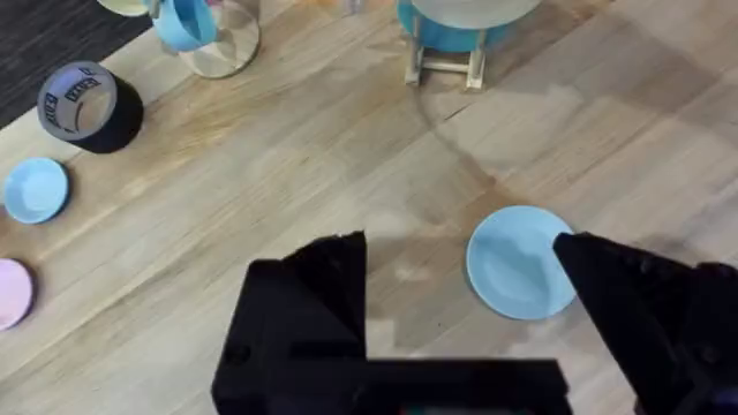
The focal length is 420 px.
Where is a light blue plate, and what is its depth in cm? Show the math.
Pixel: (521, 283)
Edges: (516, 206), (523, 318)
Size in the image = sqrt((523 - 516)**2 + (318 - 206)**2) = 112 px
True size ~ 11.2 cm
Depth = focal length * true size / size in the image = 420 * 11.2 / 112 = 42.0 cm
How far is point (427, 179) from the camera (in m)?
0.456
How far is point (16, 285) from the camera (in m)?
0.475
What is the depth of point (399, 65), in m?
0.482
